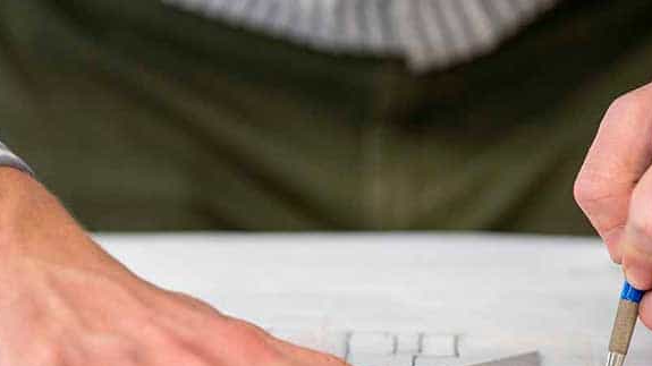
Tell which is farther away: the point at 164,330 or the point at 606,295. The point at 606,295.
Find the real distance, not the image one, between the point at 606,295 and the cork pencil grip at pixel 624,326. Roughly 0.118 meters.
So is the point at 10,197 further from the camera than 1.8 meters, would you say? No.
